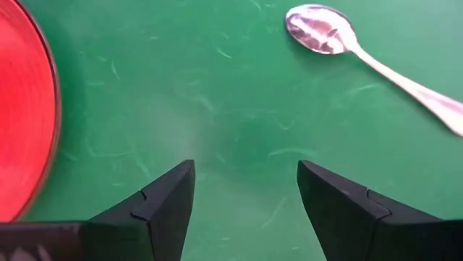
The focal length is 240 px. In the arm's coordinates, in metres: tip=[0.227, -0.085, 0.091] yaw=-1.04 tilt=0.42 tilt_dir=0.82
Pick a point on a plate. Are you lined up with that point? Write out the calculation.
Plate: at (25, 109)
Going straight down, the gripper lands at: (257, 156)
Offset right in the image ≈ -0.214 m
Offset up in the image ≈ 0.043 m
Image right, in the arm's axes = (cos(yaw), sin(yaw)) = (cos(-1.04), sin(-1.04)) = (0.506, -0.862)
Image up, in the arm's axes = (-sin(yaw), cos(yaw)) = (0.862, 0.506)
Move = offset right × image right + offset up × image up = -0.214 × (0.506, -0.862) + 0.043 × (0.862, 0.506) = (-0.071, 0.206) m
New position = tip + move = (0.227, -0.085) + (-0.071, 0.206) = (0.156, 0.121) m
Length of the move = √((-0.071)² + 0.206²) = 0.218 m
Lined up (within 0.02 m)? 0.218 ≥ 0.02, so no
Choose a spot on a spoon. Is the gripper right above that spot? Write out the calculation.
Spoon: at (325, 32)
Going straight down, the gripper lands at: (257, 156)
Offset right in the image ≈ 0.059 m
Offset up in the image ≈ 0.107 m
Image right, in the arm's axes = (cos(yaw), sin(yaw)) = (cos(-1.04), sin(-1.04)) = (0.506, -0.862)
Image up, in the arm's axes = (-sin(yaw), cos(yaw)) = (0.862, 0.506)
Move = offset right × image right + offset up × image up = 0.059 × (0.506, -0.862) + 0.107 × (0.862, 0.506) = (0.122, 0.003) m
New position = tip + move = (0.227, -0.085) + (0.122, 0.003) = (0.349, -0.082) m
Length of the move = √(0.122² + 0.003²) = 0.122 m
Lined up (within 0.02 m)? 0.122 ≥ 0.02, so no
